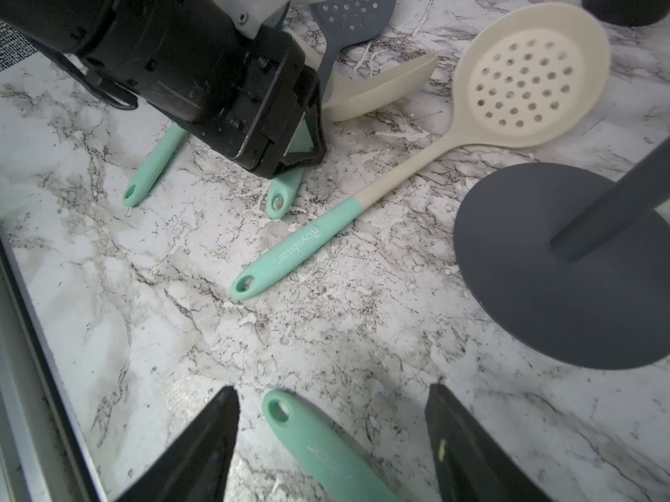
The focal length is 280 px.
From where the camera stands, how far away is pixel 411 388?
0.168 m

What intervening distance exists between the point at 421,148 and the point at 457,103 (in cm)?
4.8

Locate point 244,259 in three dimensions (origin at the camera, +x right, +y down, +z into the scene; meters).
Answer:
(-0.070, 0.006, 0.217)

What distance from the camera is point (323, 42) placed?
1.098ft

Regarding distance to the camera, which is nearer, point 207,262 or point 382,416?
point 382,416

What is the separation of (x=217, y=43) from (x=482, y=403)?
0.740ft

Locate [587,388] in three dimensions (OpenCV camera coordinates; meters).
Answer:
(0.141, 0.072, 0.159)

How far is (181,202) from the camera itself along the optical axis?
0.816 feet

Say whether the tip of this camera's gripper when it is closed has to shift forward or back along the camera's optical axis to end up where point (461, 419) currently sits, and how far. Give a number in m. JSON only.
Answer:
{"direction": "back", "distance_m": 0.020}

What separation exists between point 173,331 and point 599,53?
35.0 centimetres

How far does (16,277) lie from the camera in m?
0.232

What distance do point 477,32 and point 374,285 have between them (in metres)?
0.312

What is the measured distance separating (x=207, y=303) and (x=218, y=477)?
138 millimetres

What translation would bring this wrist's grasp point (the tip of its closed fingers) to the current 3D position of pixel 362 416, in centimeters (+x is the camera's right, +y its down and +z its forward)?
(1.6, 4.1, 6.8)

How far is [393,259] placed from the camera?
205 mm

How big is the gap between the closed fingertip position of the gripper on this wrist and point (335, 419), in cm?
8.2

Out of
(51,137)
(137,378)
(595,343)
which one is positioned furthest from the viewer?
(51,137)

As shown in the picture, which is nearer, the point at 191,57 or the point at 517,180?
the point at 191,57

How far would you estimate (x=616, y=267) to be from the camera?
182 millimetres

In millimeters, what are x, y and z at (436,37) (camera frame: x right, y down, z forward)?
(117, -230, 319)

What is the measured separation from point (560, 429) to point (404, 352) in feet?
0.281

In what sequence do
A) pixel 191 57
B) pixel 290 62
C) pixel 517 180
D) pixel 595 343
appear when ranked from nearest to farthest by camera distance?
pixel 191 57 → pixel 290 62 → pixel 595 343 → pixel 517 180

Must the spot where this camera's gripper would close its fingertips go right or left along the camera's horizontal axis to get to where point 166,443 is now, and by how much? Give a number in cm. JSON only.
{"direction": "left", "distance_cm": 10.0}

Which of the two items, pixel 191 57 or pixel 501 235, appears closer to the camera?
pixel 191 57

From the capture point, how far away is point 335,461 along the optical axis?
0.149 meters

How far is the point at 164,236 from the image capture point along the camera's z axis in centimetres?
23.4

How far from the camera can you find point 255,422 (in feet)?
0.555
